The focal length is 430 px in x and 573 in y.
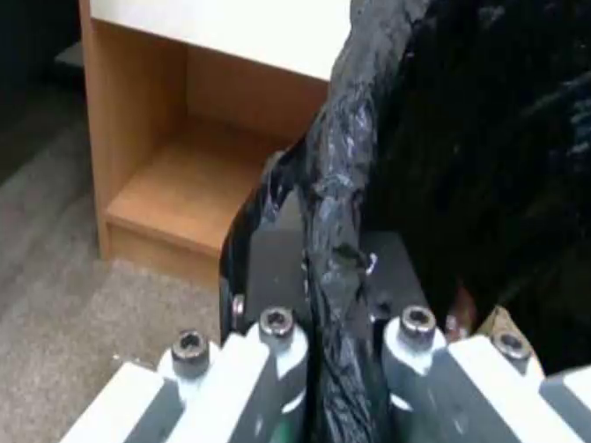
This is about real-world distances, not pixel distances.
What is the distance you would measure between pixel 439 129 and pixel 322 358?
10.6 centimetres

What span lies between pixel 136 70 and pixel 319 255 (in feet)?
1.909

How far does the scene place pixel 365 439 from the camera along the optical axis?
8.6 centimetres

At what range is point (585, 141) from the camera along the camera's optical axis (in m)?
0.189

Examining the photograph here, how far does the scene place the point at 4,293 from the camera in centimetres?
56.4

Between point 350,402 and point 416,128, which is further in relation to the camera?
point 416,128

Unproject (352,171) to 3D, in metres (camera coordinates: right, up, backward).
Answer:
(0.014, 0.009, -0.107)

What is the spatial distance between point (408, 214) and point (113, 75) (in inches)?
18.94

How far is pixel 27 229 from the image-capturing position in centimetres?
65.0

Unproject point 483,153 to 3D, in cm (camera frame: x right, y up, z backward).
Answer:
(8.2, 2.2, -19.0)

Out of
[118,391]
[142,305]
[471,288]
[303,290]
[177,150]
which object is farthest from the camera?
[177,150]

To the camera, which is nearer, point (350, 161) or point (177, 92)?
point (350, 161)

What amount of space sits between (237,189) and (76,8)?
32.3 centimetres

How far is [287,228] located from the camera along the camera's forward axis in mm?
123

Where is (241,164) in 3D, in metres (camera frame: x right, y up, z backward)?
(-0.094, 0.075, -0.746)

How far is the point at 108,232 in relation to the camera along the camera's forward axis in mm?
617

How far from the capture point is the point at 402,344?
91 millimetres

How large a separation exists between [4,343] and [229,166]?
0.377 meters

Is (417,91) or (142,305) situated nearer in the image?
(417,91)

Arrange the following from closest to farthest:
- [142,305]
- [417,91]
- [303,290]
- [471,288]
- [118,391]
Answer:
[118,391], [303,290], [417,91], [471,288], [142,305]

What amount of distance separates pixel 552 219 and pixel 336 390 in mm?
167

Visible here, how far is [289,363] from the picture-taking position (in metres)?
0.088

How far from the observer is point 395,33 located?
0.375ft
